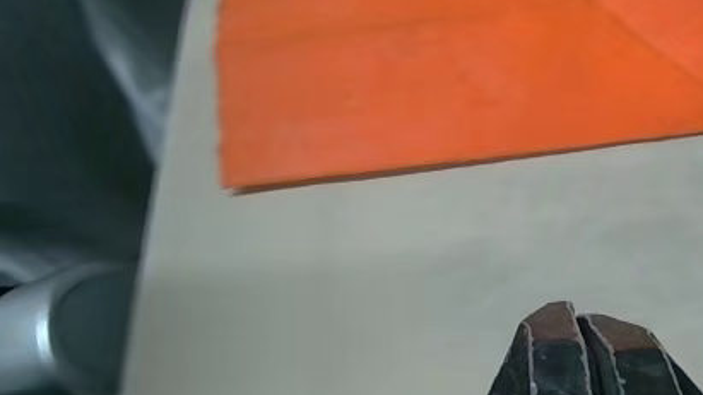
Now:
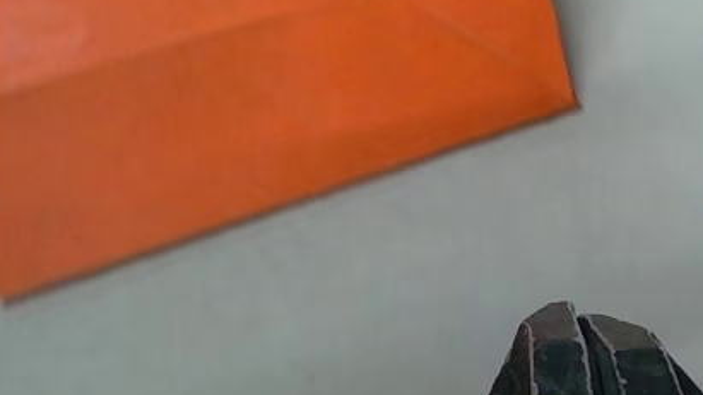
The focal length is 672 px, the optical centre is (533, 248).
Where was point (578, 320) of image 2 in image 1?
on the gripper
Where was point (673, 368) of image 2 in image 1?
on the gripper
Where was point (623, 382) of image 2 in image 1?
on the gripper
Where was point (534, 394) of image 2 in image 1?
on the gripper
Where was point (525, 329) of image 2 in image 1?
on the gripper
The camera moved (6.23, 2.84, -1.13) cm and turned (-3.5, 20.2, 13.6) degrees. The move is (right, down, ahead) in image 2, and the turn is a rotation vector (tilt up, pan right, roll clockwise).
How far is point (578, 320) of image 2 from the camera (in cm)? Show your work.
Match in image 1: it moves with the camera, so can't triangulate
Estimated depth ≈ 8.7 cm
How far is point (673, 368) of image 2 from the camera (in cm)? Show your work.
Match in image 1: it moves with the camera, so can't triangulate
Estimated depth ≈ 7.4 cm
